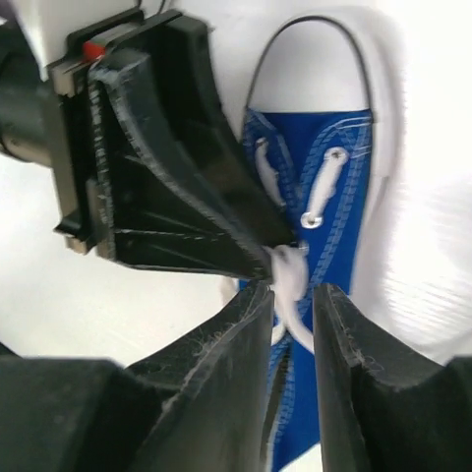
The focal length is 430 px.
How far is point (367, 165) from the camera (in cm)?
21.4
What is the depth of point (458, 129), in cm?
22.1
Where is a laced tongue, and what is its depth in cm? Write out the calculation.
Position in the image: (288, 287)
Opposite edges: (289, 247), (292, 336)
Span in pixels = √((292 − 289)² + (336 − 247)²) = 89 px
Actual span ≈ 4.7 cm
Distance from the camera = focal length × actual span / span in pixels = 430 × 4.7 / 89 = 22.7 cm
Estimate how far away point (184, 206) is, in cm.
19.3
